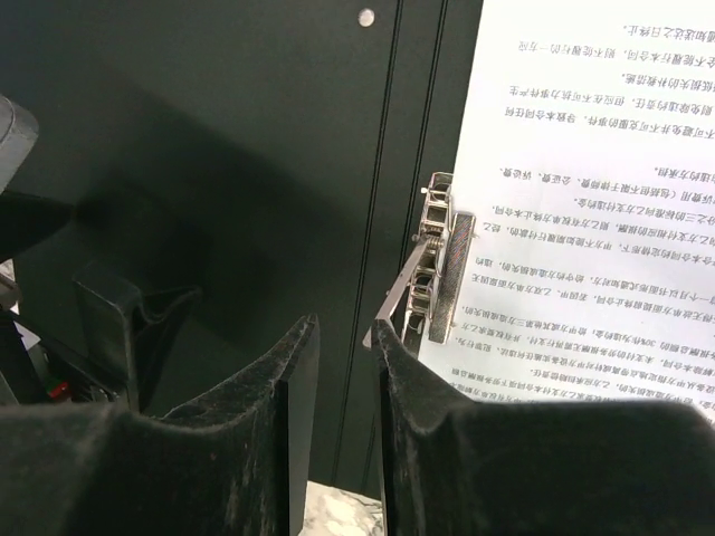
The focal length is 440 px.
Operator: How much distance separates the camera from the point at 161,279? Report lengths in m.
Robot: Approx. 0.263 metres
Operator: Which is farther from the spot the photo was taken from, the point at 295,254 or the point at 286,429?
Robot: The point at 295,254
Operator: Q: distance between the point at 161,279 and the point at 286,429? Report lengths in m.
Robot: Approx. 0.202 metres
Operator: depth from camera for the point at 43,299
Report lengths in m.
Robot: Approx. 0.290 metres
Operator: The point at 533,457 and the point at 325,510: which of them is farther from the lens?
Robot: The point at 325,510
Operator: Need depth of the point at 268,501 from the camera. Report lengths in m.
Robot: Approx. 0.078 metres
